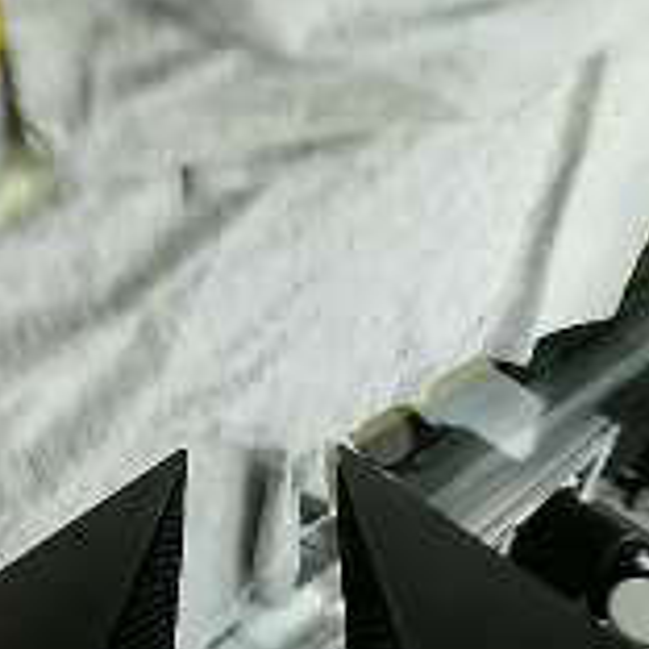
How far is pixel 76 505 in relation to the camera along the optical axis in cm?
36.4

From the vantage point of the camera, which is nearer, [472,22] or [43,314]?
[43,314]

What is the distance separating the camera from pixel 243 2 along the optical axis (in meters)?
0.309

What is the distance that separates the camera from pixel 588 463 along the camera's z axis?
0.998 metres

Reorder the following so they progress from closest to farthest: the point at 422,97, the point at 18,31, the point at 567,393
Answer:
the point at 18,31 → the point at 422,97 → the point at 567,393

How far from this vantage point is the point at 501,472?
827mm

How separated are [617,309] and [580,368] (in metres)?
0.059

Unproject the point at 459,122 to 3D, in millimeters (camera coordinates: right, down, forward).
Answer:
(61, -91, 456)

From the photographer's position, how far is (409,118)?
420 mm

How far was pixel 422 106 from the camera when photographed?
42.3 centimetres

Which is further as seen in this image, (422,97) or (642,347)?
(642,347)

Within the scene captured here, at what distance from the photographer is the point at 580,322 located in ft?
2.480

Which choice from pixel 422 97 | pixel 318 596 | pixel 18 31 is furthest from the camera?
pixel 318 596

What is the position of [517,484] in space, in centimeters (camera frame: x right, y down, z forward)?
(16.8, 14.0, 88.2)

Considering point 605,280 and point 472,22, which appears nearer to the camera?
point 472,22

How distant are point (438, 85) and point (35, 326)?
20.8cm

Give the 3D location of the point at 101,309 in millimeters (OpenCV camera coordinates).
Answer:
(-74, -5, 328)

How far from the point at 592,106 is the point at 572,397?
0.382 m

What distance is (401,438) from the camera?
635mm

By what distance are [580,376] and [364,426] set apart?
0.366 metres

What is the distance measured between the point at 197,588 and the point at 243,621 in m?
0.077

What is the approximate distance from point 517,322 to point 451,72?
234 millimetres

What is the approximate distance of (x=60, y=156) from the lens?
0.282 metres
